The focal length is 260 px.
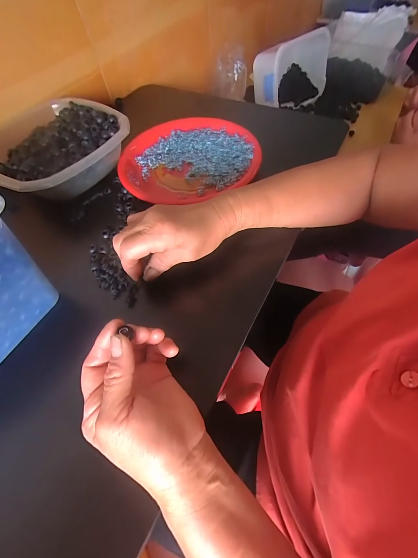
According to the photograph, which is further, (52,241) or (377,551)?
(52,241)

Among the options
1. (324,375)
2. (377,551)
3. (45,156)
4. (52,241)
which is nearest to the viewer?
(377,551)

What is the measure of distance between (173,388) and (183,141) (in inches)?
16.44

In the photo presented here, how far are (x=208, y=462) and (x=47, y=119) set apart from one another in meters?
0.573

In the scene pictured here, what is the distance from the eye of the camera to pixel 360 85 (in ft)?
3.248

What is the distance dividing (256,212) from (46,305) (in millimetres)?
271

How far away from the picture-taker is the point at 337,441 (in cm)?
19.8

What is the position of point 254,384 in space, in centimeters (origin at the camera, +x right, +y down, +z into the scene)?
(14.9, 34.1, 82.7)

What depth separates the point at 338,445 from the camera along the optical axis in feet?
0.643

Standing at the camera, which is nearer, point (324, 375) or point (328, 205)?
point (324, 375)

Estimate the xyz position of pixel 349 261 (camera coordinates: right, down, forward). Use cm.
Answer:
(64.3, -8.2, 116.8)

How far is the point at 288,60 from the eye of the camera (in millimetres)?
875

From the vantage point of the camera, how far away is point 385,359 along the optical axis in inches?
7.80

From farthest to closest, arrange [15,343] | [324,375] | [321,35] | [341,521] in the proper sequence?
[321,35] > [15,343] > [324,375] > [341,521]

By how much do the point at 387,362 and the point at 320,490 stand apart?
116mm

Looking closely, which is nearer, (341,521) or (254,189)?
(341,521)

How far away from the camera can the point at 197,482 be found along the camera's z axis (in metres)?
0.186

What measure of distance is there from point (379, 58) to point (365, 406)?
1.388m

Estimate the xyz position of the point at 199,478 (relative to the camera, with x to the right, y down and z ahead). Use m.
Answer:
(-0.007, 0.147, 0.188)

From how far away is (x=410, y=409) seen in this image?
6.82 inches

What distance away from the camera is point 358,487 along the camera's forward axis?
0.571ft

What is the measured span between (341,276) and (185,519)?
1166 mm

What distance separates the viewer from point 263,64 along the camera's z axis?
811 millimetres
